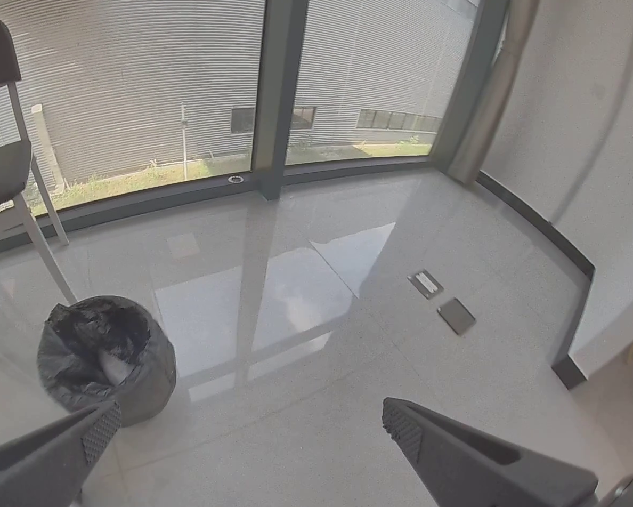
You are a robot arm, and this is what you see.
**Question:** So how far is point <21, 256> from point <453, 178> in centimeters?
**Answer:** 261.5 cm

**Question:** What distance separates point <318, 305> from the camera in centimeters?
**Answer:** 85.4 cm

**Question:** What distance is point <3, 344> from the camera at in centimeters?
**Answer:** 41.9 cm

